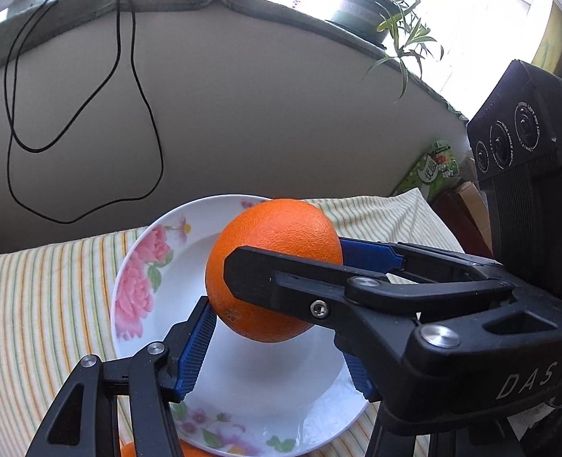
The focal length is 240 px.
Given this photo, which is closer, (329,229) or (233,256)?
(233,256)

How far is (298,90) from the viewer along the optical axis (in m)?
0.35

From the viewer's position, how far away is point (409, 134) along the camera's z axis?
22.72 inches

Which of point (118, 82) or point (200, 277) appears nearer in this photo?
point (200, 277)

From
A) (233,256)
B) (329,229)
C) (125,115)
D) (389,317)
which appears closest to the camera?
(389,317)

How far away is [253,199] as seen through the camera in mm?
188

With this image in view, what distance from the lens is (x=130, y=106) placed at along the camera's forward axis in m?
0.25

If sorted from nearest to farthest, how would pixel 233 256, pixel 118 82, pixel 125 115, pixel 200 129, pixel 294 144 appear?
1. pixel 233 256
2. pixel 118 82
3. pixel 125 115
4. pixel 200 129
5. pixel 294 144

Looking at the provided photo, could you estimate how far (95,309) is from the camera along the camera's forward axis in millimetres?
121

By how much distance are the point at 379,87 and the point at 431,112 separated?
25.5 cm

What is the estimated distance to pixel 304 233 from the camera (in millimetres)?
103

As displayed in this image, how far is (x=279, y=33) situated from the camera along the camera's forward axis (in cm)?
25.6

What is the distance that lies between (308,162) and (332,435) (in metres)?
0.48

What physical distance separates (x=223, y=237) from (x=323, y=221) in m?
0.05

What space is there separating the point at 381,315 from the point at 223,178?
0.42m

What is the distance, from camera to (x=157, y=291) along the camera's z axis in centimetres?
13.1

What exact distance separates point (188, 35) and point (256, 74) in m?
0.12

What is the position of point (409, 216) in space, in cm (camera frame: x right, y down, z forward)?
(18.4, -1.8, 31.4)

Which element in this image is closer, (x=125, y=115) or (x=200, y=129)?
(x=125, y=115)

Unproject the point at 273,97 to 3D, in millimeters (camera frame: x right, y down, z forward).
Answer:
(-10, -206, 345)

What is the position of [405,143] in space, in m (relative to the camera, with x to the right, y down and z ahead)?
(0.360, -0.246, 0.608)

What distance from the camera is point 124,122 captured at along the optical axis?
26.0 centimetres

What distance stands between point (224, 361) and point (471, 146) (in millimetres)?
206
